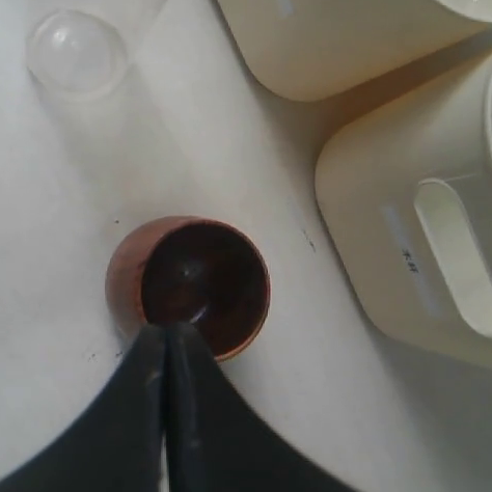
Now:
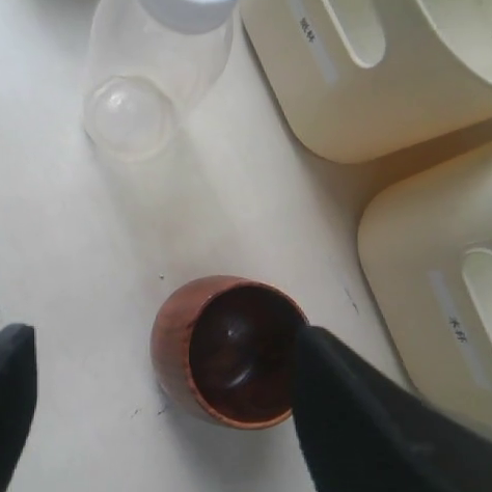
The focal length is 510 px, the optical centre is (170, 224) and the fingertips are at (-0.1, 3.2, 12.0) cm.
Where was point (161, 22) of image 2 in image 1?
out of view
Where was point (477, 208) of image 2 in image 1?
[432, 138]
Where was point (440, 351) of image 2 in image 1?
[393, 283]
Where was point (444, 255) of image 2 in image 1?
[398, 189]
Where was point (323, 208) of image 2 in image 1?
[280, 148]
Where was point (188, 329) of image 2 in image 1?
[140, 268]
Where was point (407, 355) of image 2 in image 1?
[361, 288]
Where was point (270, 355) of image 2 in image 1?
[226, 293]
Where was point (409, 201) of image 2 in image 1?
[365, 138]
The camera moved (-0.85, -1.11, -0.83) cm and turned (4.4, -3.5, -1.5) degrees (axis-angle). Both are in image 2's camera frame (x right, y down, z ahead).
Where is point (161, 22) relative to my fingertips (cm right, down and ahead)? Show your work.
Match in image 1: out of view, so can't triangulate
Estimated depth ≈ 18.3 cm
Right of the camera = (x - centre x) · depth / focal length = (161 - 170) · 18.3 / 510 = -0.3 cm
Down from the camera = (y - centre y) · depth / focal length = (22 - 224) · 18.3 / 510 = -7.2 cm
Offset = (right, down, depth) - fingertips = (-0.3, -7.2, 18.3) - (-0.1, 3.2, 12.0) = (-0.2, -10.4, 6.3) cm
Between the fingers? no
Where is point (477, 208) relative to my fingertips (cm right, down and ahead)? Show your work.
Match in image 1: (432, 138)
Lens distortion: small
Without the rotation = (432, 138) rotated by (-4.4, 3.5, 1.5) degrees = (472, 183)
Disparity in y = 183 - 208 = -25 px
Pixels from centre = 183 - 224 = -41 px
Depth = (focal length · move down - pixels from centre · move ahead) / disparity = (510 · (-1.11) - (-41) · (-0.83)) / (-25) = (-566.1 - 34.03) / (-25) = -600.13 / (-25) = 24.0 cm
Right of the camera ≈ 14.3 cm
Down from the camera ≈ -0.8 cm
Offset = (right, down, depth) - fingertips = (14.3, -0.8, 24.0) - (-0.1, 3.2, 12.0) = (14.4, -4.0, 12.0) cm
Between the fingers? no
